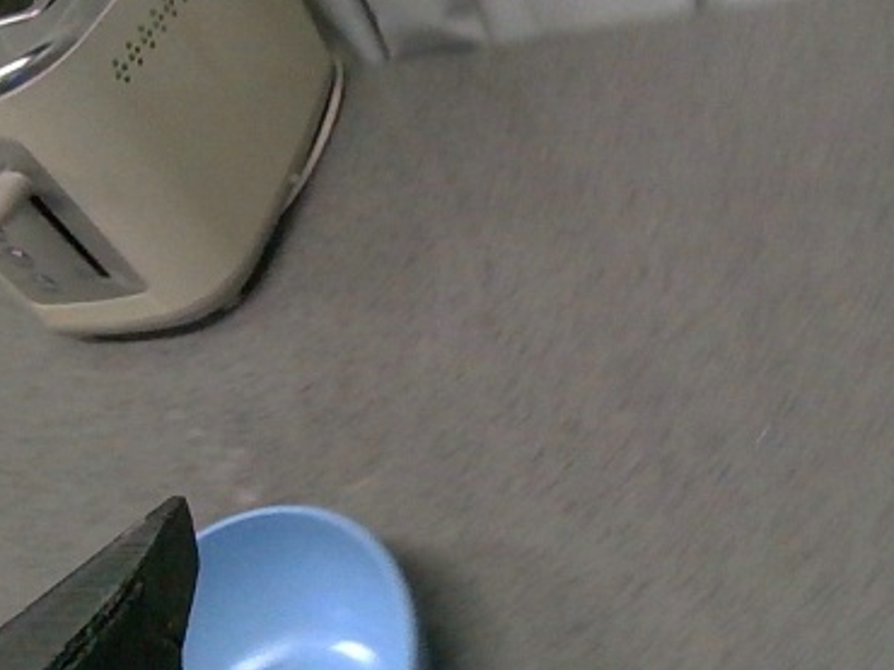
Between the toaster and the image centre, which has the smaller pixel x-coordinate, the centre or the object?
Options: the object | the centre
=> the object
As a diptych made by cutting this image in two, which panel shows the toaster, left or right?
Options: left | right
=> left
